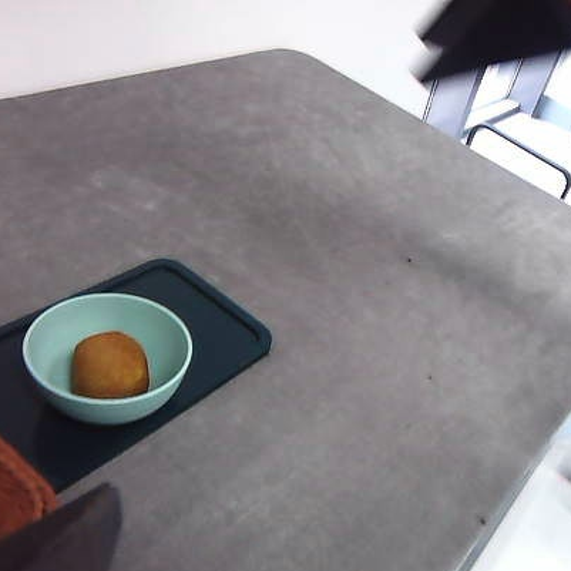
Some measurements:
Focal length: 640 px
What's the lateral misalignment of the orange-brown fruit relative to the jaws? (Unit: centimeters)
left by 19.5 cm

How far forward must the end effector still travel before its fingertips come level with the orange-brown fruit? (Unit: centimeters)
approx. 35.7 cm

